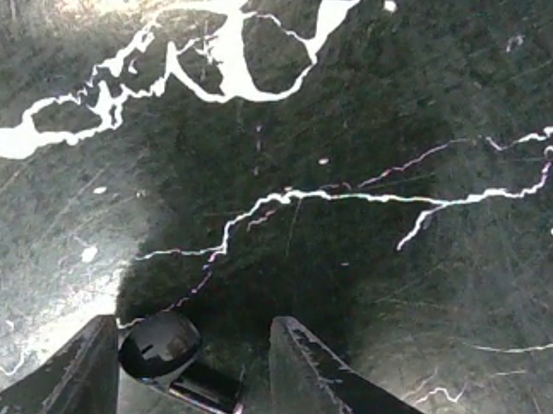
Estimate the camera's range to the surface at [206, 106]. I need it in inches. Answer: 5.7 in
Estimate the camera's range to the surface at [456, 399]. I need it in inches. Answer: 6.1 in
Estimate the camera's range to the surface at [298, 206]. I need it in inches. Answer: 5.8 in
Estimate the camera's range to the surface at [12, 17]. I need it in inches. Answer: 5.6 in
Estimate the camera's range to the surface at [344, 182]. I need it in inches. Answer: 5.8 in
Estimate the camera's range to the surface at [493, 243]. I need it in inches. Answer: 5.8 in
